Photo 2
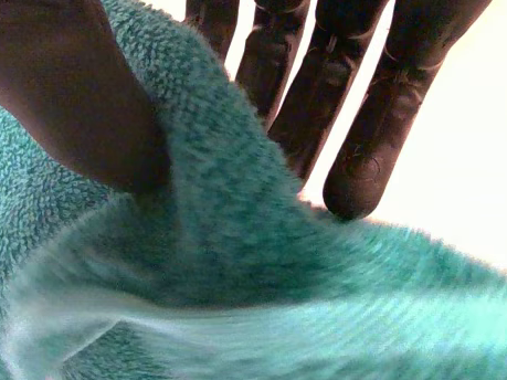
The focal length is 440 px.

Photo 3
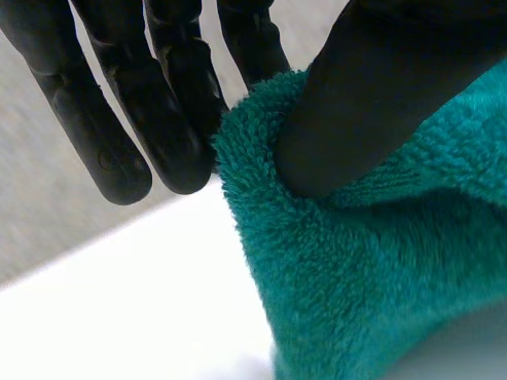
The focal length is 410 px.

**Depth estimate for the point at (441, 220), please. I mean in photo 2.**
63.4 cm

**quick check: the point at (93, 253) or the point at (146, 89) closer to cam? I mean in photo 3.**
the point at (146, 89)

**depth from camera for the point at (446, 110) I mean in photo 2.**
63.2 cm

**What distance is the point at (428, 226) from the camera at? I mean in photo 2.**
64.6 cm

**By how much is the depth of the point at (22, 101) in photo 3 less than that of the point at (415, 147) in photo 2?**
10.5 cm

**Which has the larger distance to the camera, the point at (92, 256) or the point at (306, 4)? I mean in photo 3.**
the point at (306, 4)

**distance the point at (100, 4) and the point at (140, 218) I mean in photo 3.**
56.0 cm

